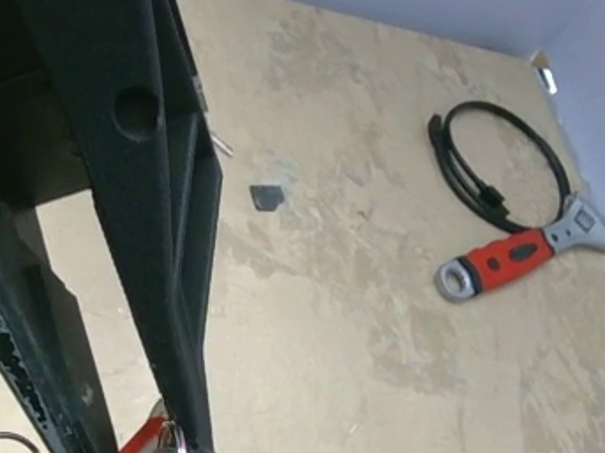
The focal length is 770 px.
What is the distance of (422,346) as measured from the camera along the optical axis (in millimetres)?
585

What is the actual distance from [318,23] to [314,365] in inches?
14.21

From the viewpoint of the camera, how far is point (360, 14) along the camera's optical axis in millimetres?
817

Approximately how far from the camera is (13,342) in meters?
0.14

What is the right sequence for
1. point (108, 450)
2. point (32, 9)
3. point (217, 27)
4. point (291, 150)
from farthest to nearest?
point (217, 27) → point (291, 150) → point (108, 450) → point (32, 9)

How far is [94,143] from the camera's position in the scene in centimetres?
12.9

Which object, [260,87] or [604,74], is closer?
[260,87]

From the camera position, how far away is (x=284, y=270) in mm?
562

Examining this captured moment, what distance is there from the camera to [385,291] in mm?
598

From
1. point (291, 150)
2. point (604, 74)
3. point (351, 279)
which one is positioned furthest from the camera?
point (604, 74)

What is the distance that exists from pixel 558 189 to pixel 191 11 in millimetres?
386

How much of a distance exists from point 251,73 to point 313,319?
0.770 feet

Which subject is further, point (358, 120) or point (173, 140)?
point (358, 120)

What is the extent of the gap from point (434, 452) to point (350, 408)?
0.07 m

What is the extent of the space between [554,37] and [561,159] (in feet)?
0.55

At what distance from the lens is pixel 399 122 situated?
0.72 metres

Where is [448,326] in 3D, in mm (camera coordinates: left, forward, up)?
(-111, 608, -79)

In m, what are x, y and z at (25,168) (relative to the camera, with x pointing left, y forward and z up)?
(0.065, 0.174, 0.014)

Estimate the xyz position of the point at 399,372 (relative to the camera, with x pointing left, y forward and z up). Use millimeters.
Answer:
(-68, 559, -106)

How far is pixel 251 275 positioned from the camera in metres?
0.54

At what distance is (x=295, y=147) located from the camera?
64.1 cm

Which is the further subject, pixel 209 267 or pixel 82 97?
pixel 209 267

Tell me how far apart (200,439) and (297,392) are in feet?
1.18
